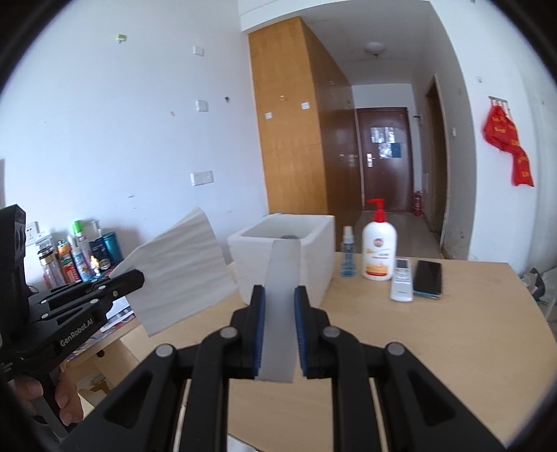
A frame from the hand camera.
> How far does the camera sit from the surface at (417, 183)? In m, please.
3.28 m.
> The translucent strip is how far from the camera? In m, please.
0.13 m.
